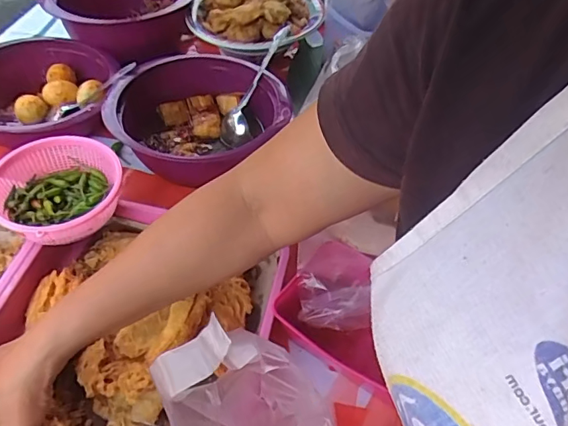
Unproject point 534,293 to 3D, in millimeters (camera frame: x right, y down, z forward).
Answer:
(102, 33, 198)

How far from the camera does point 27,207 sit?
518mm

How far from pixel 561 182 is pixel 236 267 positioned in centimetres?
25.2

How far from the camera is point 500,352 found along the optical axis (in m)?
0.22

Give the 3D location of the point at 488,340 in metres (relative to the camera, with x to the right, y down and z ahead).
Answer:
(0.095, 0.059, 0.224)

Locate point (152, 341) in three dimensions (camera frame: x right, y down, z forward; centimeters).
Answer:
(-11.6, 11.3, 41.8)

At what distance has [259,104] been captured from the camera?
2.168ft

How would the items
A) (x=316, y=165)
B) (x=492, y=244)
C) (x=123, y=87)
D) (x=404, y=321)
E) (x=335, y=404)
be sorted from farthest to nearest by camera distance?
(x=123, y=87) → (x=335, y=404) → (x=316, y=165) → (x=404, y=321) → (x=492, y=244)

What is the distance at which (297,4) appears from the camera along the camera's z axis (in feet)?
2.53

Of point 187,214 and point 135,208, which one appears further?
point 135,208

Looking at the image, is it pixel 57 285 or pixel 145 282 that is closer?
pixel 145 282

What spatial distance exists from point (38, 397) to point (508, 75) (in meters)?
0.37

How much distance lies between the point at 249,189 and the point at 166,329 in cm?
15.8

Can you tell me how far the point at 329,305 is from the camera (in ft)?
1.66

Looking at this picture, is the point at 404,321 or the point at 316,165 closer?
the point at 404,321

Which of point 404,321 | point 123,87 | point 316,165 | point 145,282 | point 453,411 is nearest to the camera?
point 453,411

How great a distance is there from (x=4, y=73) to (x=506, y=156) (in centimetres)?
74.7

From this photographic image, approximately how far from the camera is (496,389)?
0.22m

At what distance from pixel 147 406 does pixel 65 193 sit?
0.854ft

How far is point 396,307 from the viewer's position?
0.28 metres

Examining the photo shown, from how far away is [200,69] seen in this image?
68.5 cm

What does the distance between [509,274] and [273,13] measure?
60.8 centimetres

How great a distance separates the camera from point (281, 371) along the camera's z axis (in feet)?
1.17
